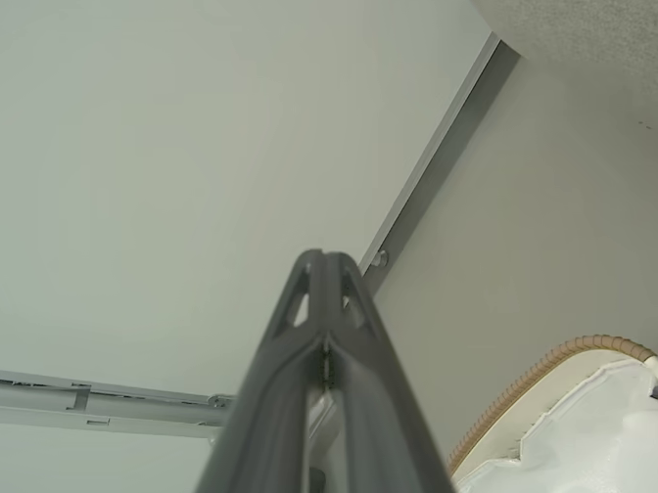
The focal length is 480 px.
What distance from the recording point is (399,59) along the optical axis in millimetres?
717

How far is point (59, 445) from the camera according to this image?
2.603 feet

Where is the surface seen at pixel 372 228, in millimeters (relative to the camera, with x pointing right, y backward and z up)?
(80, -885, 33)

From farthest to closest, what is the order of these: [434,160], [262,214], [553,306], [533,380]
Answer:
[434,160]
[262,214]
[553,306]
[533,380]

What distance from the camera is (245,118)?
72.6 centimetres

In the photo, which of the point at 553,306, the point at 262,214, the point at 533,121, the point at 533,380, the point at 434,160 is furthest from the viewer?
the point at 434,160

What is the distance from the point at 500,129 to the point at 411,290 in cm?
32.0

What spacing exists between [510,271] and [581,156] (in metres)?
0.179

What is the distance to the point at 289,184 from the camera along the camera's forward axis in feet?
2.631

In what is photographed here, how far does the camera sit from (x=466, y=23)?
0.705 meters

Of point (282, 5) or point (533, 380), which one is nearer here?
point (533, 380)

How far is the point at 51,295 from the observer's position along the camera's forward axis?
840 mm

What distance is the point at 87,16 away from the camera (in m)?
0.612

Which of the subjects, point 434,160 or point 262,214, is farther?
point 434,160

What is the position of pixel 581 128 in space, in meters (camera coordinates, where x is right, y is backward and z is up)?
(0.336, -0.653, 0.157)

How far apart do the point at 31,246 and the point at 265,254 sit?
39.3 cm

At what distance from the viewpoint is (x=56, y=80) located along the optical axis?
2.115 feet

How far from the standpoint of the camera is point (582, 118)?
654mm

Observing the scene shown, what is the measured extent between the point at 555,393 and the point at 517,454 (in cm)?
8.4

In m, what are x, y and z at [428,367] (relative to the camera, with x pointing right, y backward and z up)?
(0.168, -0.810, -0.204)

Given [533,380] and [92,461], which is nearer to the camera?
[533,380]

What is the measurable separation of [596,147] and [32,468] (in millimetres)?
968

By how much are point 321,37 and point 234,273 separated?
1.418 feet
